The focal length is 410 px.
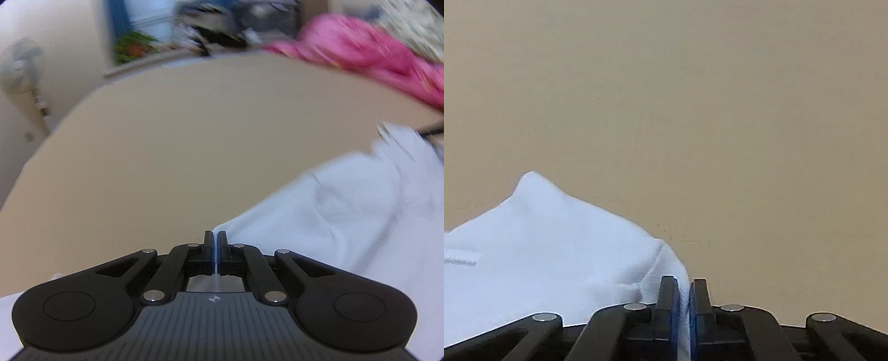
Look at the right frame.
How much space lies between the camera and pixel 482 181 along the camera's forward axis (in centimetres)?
25.2

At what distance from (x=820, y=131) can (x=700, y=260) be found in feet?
0.42

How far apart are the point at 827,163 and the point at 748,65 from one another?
5.02 inches

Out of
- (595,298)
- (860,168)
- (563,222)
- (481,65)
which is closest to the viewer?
(595,298)

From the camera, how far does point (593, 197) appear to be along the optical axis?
0.767 feet

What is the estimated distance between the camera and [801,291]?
0.590 ft

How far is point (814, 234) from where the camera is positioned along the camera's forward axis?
0.20 meters

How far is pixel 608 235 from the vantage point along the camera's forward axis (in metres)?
0.17

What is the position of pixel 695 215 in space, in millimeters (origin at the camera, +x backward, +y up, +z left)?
(-219, -18, -16)

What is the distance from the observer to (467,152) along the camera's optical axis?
0.908 feet

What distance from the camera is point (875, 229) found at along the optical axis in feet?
0.66

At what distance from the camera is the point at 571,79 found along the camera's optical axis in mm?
338

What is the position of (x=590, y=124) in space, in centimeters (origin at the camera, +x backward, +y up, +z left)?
(-28.7, 3.9, 5.2)

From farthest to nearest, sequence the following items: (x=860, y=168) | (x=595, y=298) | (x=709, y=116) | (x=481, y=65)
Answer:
1. (x=481, y=65)
2. (x=709, y=116)
3. (x=860, y=168)
4. (x=595, y=298)

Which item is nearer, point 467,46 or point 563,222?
point 563,222

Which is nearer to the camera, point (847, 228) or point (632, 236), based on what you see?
point (632, 236)

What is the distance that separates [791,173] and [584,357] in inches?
7.41

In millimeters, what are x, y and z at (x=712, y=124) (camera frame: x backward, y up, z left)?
(-276, 37, -30)

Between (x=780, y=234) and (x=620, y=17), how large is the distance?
1.060ft

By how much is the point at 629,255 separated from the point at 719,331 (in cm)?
7.4

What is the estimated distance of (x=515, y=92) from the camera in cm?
33.2

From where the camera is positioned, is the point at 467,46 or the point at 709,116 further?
the point at 467,46

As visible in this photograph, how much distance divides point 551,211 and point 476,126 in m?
0.16
